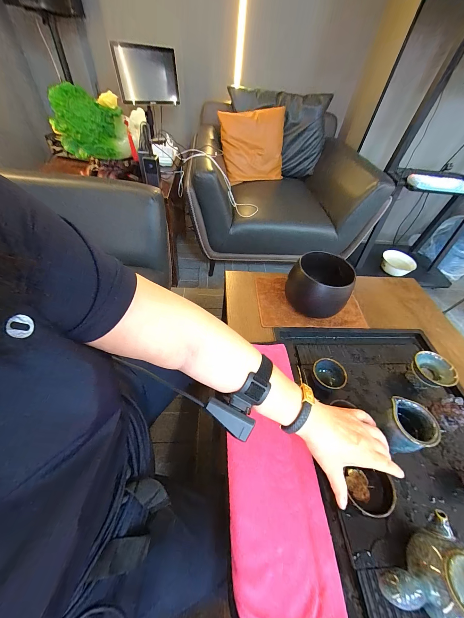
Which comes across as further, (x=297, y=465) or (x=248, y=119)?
(x=248, y=119)

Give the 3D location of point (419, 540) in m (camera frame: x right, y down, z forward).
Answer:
(0.246, 0.304, 0.301)

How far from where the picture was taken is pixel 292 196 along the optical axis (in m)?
1.43

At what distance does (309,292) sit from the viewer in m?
0.51

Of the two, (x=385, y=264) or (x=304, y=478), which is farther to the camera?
(x=385, y=264)

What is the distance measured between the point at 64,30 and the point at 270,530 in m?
1.94

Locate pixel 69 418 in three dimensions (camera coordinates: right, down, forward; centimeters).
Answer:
(-12.8, 8.7, 18.1)

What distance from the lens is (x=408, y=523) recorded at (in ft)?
1.12

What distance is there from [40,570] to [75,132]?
1125 mm

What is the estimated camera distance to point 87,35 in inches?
42.62

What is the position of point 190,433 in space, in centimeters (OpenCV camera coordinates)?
(-15.5, 46.8, 86.4)

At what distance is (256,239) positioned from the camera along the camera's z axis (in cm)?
123.9

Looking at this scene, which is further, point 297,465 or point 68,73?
point 68,73

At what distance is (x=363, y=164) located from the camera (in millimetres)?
1218

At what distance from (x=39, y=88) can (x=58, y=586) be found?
6.523 feet

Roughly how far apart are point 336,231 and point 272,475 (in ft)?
3.93

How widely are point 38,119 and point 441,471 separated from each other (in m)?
2.15

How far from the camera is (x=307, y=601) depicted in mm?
275

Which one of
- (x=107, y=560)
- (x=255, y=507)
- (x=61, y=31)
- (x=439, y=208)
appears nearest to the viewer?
(x=107, y=560)

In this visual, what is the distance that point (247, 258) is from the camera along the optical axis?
1313mm

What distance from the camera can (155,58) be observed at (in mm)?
1451

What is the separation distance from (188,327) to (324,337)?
1.345 feet

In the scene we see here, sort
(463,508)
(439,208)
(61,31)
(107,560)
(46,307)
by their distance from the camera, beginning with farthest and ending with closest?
(439,208) > (61,31) > (463,508) > (107,560) > (46,307)
